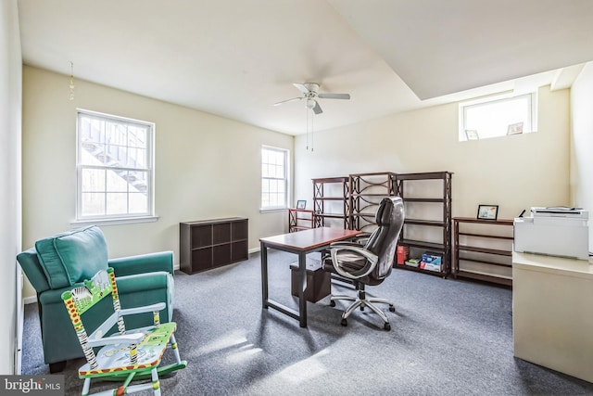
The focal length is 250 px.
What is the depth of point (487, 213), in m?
3.650
